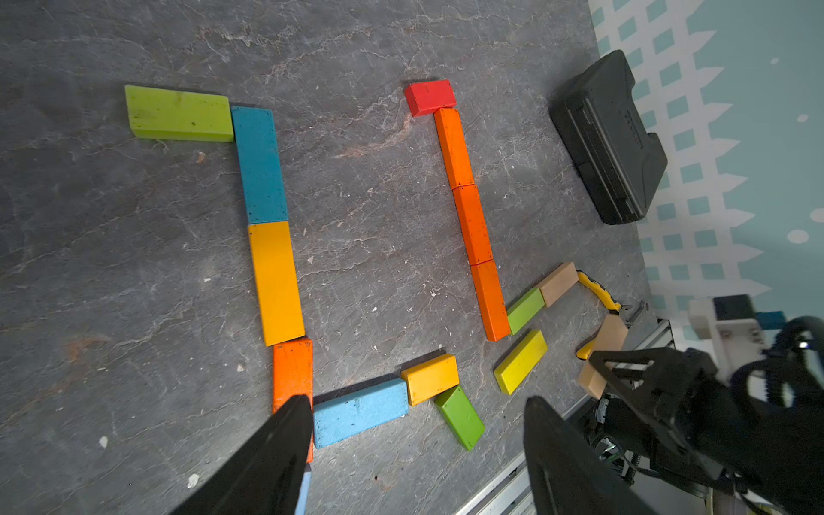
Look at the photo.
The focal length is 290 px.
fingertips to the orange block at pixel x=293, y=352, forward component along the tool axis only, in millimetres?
108 millimetres along the approach axis.
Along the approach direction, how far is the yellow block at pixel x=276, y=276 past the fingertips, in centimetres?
13.4 centimetres more.
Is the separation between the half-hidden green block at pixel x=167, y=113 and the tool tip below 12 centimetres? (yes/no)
no
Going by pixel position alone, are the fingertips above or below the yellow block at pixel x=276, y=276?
The fingertips appear below the yellow block at pixel x=276, y=276 in the picture.
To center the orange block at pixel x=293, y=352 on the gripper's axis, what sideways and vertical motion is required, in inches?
To line the gripper up with the orange block at pixel x=293, y=352 in its own frame, it should move 3.8 inches to the left and 3.3 inches down.
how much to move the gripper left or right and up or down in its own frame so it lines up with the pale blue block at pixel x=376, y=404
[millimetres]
To center the pale blue block at pixel x=376, y=404 on the tool axis, the gripper moves 35 millimetres to the left and 146 millimetres down.
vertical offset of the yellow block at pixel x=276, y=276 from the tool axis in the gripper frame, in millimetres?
In the gripper's own frame, the vertical correction needed to align with the yellow block at pixel x=276, y=276 is 33 millimetres down.
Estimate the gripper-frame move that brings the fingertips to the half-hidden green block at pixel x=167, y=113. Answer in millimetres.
The TCP reaches the half-hidden green block at pixel x=167, y=113 after a tool-frame translation of 177 millimetres to the left, 77 millimetres up and 162 millimetres forward.
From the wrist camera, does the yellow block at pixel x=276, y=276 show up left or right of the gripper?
I'm going with left.
